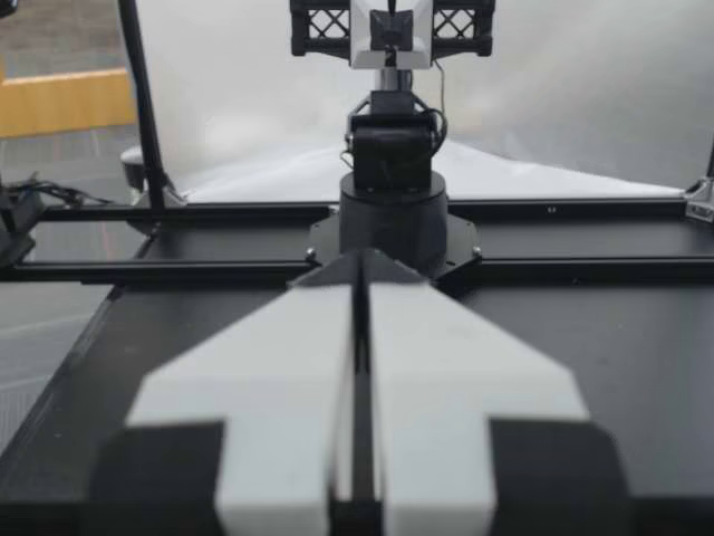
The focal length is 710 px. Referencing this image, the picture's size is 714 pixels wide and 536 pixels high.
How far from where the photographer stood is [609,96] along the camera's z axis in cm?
100.1

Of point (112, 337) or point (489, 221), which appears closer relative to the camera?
point (112, 337)

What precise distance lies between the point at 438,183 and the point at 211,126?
45.1 cm

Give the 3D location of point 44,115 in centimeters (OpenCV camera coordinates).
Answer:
(-131.9, -69.5, 302.3)

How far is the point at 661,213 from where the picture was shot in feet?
3.078

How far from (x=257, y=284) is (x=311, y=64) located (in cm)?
38.8

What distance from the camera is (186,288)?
791 millimetres

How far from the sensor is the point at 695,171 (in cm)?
98.6

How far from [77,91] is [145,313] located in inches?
102.53

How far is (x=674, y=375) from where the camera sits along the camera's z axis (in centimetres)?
63.3

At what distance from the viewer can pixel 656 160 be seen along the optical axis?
1008mm

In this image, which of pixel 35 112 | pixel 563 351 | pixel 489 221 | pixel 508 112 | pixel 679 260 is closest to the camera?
pixel 563 351

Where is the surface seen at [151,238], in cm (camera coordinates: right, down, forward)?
(-25.9, -5.1, 91.0)

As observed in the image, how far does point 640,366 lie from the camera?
646 millimetres

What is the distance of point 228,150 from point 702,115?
2.165 feet

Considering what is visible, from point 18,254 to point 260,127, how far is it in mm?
395

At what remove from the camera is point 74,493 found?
523mm

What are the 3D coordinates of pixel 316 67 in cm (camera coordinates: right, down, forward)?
(-5.4, -30.4, 102.4)

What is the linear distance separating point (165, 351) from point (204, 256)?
0.201m

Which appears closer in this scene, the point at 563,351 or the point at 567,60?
the point at 563,351

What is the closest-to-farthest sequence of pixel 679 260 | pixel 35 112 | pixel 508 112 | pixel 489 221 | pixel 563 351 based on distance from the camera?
pixel 563 351, pixel 679 260, pixel 489 221, pixel 508 112, pixel 35 112

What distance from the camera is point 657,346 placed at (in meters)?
0.672
